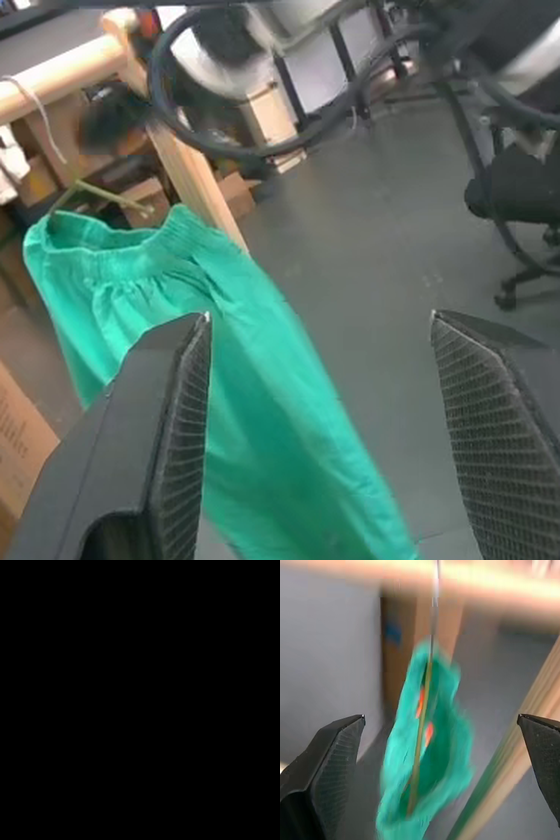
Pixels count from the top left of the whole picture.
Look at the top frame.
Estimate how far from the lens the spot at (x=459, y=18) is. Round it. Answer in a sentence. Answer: From the lens, the spot at (x=459, y=18) is about 0.22 meters away.
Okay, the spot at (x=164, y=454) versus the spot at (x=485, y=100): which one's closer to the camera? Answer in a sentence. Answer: The spot at (x=164, y=454) and the spot at (x=485, y=100) differ in depth, and the closer of them is the spot at (x=164, y=454).
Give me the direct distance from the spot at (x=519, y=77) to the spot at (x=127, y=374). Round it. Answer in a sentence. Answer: A straight line from the spot at (x=519, y=77) to the spot at (x=127, y=374) would be 0.21 meters long.
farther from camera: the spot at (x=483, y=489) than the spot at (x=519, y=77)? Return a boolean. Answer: False
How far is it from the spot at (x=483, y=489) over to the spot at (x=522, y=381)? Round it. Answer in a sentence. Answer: Measured point to point, the spot at (x=483, y=489) and the spot at (x=522, y=381) are 0.02 meters apart.
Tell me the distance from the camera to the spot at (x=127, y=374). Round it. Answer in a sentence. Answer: The distance between the lens and the spot at (x=127, y=374) is 0.08 meters.
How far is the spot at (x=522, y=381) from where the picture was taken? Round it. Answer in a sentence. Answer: In camera coordinates, the spot at (x=522, y=381) has a depth of 0.07 meters.
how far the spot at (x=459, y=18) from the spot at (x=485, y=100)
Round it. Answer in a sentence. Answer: The straight-line distance between the spot at (x=459, y=18) and the spot at (x=485, y=100) is 0.03 meters.
